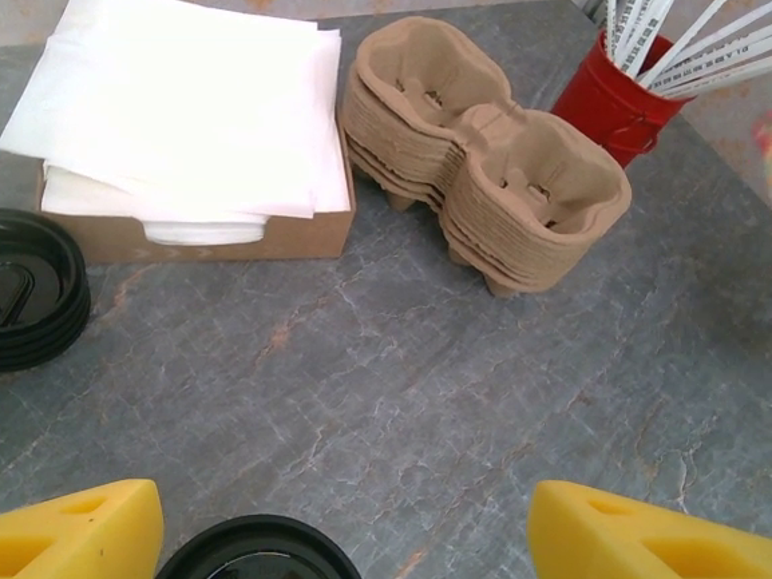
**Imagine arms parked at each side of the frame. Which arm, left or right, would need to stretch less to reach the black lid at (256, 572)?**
left

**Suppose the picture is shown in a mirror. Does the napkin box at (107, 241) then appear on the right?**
yes

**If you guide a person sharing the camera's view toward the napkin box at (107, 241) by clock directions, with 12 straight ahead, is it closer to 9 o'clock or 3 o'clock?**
9 o'clock

